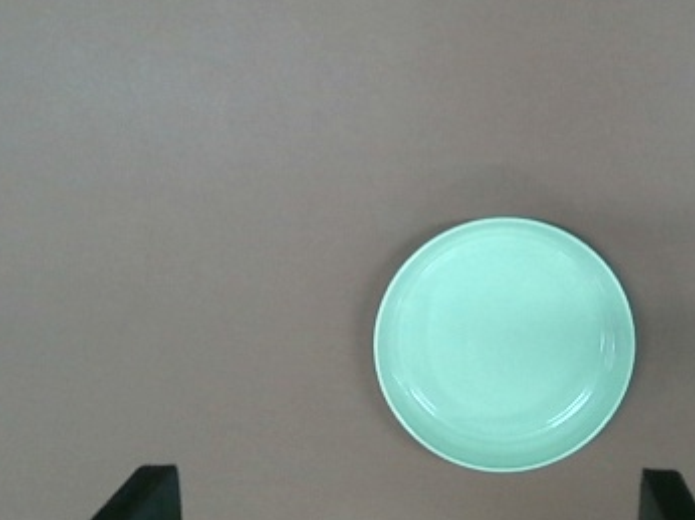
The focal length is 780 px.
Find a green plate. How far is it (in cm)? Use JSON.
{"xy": [503, 322], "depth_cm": 61.5}
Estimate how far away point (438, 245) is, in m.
0.596
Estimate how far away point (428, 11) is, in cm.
59.5
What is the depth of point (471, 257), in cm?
60.9
